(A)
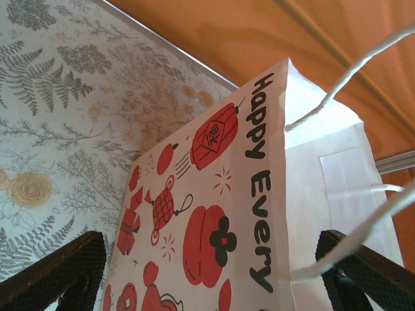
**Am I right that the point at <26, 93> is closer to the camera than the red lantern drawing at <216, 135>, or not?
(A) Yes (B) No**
B

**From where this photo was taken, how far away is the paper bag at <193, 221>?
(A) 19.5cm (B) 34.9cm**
A

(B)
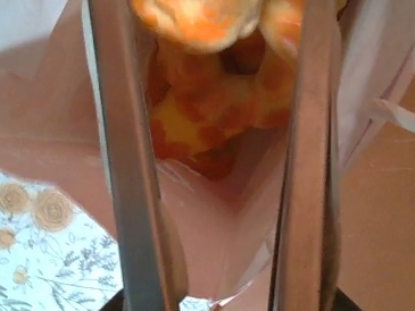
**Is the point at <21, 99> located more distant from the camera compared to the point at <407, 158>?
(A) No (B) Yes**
A

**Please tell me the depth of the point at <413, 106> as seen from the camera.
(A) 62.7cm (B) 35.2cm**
B

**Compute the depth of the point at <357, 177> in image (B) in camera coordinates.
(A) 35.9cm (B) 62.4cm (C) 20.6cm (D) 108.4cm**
A

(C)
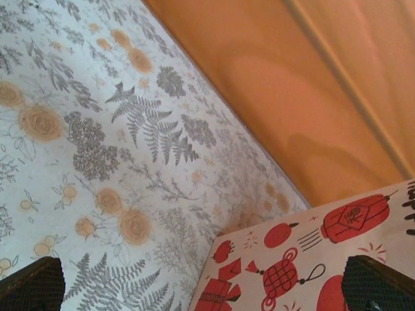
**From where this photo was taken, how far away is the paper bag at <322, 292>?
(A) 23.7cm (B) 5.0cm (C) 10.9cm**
A

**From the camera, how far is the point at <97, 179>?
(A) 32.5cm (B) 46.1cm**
A

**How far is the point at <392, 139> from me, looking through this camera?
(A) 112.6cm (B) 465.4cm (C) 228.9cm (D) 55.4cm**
D

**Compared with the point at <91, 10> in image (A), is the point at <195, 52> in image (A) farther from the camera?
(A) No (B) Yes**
B

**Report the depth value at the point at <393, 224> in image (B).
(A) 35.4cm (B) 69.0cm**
A

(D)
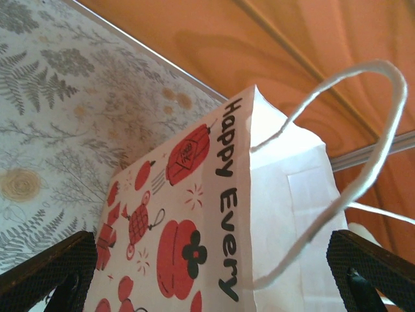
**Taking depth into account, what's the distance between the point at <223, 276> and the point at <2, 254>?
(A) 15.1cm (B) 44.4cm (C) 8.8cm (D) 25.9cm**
D

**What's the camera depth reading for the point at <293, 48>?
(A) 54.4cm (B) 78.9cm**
A

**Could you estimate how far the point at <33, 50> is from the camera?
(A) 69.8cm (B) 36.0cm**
B

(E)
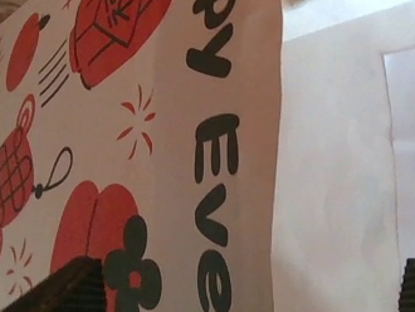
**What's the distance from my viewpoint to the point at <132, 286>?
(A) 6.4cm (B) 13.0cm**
B

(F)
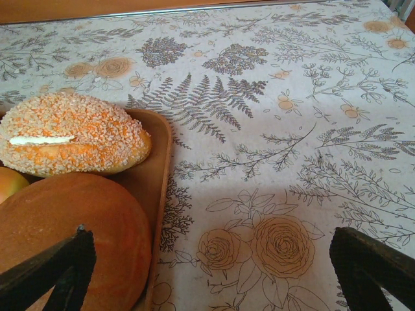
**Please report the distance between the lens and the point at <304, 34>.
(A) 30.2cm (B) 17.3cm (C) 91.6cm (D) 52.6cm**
A

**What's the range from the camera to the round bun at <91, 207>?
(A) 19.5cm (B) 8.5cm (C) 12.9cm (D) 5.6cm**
C

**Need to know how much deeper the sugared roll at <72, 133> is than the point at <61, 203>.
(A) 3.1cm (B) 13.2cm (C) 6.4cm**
A

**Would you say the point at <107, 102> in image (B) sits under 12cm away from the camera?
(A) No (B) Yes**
B

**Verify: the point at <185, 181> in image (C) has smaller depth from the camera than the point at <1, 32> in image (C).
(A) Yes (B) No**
B

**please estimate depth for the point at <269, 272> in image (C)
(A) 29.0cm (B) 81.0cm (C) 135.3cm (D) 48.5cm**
A

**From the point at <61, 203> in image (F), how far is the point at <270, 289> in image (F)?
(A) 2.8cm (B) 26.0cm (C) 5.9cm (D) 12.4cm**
D

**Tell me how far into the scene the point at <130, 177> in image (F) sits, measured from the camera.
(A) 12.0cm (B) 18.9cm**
B

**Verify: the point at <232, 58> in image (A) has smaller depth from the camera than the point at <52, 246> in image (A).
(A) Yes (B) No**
B

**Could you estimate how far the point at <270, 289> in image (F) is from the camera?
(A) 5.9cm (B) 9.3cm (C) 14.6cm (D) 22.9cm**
C

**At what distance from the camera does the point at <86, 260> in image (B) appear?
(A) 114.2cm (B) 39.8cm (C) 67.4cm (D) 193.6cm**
B

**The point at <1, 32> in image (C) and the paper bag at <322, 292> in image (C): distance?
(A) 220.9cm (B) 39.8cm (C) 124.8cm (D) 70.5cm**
B

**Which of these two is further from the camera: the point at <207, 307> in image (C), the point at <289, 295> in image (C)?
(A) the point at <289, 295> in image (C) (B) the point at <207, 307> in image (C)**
B

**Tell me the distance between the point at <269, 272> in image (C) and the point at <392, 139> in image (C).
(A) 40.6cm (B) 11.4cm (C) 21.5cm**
A

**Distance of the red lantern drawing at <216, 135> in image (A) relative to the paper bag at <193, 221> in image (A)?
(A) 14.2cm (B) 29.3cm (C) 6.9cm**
C

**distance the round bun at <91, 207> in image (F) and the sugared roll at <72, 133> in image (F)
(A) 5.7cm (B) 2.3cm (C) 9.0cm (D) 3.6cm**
A

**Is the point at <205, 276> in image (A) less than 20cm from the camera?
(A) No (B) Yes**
B

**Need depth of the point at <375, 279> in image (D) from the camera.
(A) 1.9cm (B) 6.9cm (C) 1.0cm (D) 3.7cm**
B

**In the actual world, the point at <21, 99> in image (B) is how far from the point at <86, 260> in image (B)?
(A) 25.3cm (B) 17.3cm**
A

